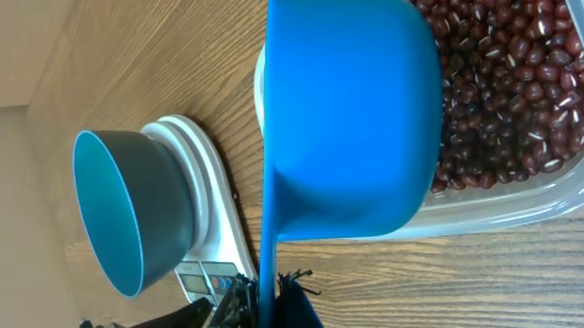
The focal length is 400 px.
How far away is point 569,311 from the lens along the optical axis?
0.202m

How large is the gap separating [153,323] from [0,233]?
0.821m

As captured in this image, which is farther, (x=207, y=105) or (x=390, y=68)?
(x=207, y=105)

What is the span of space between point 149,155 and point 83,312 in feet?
2.846

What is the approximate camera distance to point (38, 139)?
98.6 centimetres

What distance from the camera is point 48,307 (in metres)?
0.995

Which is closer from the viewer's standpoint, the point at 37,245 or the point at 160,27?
the point at 160,27

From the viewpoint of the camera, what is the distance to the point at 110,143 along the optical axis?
12.96 inches

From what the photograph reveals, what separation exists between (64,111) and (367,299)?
2.377ft

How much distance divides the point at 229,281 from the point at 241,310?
34.0 centimetres

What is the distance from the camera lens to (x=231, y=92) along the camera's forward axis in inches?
14.11

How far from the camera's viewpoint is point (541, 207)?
134 mm

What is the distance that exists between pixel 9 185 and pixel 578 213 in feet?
3.803

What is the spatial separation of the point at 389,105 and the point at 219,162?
299 mm

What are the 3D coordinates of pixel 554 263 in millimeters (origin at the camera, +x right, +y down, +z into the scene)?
(130, 50, 202)

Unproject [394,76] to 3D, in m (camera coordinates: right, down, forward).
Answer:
(0.024, -0.021, 0.093)

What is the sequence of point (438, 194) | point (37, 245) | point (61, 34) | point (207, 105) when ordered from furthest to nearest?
point (37, 245)
point (61, 34)
point (207, 105)
point (438, 194)

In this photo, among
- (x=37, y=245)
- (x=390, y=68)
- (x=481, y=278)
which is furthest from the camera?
(x=37, y=245)

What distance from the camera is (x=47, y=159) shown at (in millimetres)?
961

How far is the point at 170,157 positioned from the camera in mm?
365

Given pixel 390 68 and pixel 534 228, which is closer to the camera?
pixel 390 68

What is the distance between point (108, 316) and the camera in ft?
2.763

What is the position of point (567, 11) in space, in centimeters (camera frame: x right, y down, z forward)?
(9.4, -5.2, 13.6)
